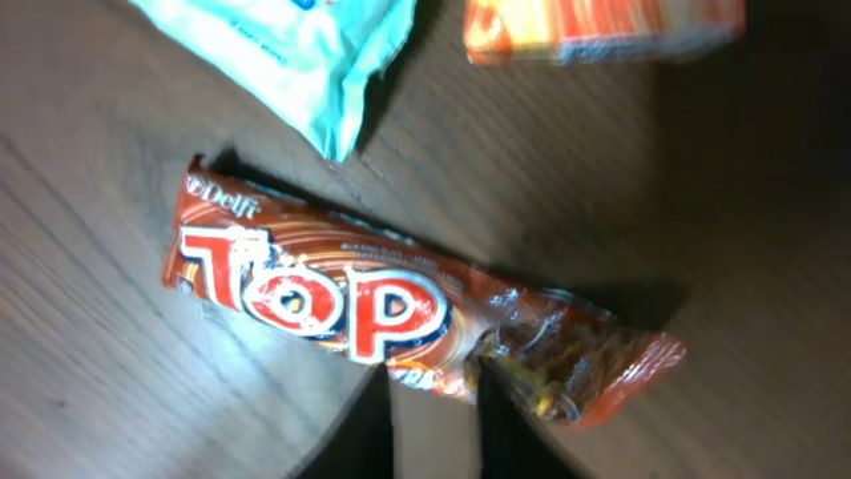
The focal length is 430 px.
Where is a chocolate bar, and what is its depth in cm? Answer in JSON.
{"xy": [319, 300], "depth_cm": 13.8}
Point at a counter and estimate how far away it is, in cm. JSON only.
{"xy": [108, 398], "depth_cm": 17.4}
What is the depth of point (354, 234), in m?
0.141
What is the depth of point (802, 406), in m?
0.153
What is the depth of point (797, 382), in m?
0.152
